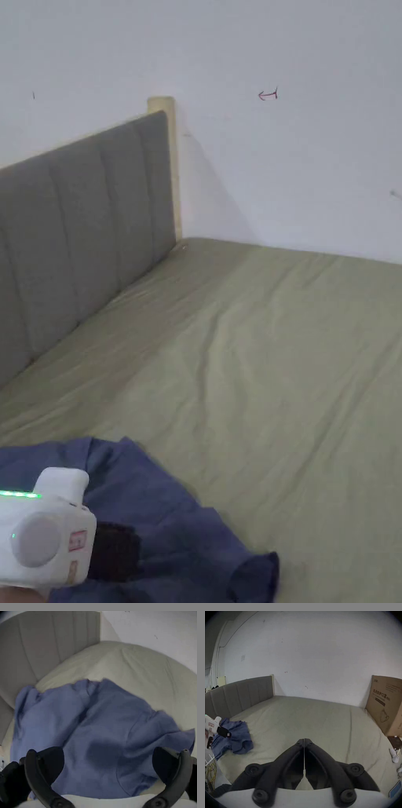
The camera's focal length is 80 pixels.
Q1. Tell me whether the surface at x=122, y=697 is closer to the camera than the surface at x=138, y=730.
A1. Nope.

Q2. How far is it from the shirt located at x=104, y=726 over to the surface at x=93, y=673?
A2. A straight line from the shirt located at x=104, y=726 to the surface at x=93, y=673 would be 7.7 in long.

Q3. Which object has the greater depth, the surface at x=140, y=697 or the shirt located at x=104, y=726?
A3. For the surface at x=140, y=697 versus the shirt located at x=104, y=726, the deeper object is the surface at x=140, y=697.

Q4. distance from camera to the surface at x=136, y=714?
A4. The surface at x=136, y=714 lies at roughly 6.1 in from the camera.

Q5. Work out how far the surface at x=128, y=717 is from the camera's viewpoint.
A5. The estimated depth of the surface at x=128, y=717 from the camera is 6.1 in.

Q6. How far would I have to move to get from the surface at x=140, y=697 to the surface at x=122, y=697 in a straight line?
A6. Going straight from the surface at x=140, y=697 to the surface at x=122, y=697 covers 1.9 in.

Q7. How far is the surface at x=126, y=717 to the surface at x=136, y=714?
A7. Going straight from the surface at x=126, y=717 to the surface at x=136, y=714 covers 0.9 in.

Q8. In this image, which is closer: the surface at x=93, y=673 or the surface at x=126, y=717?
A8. Of the surface at x=93, y=673 and the surface at x=126, y=717, nearest the camera position is the surface at x=126, y=717.

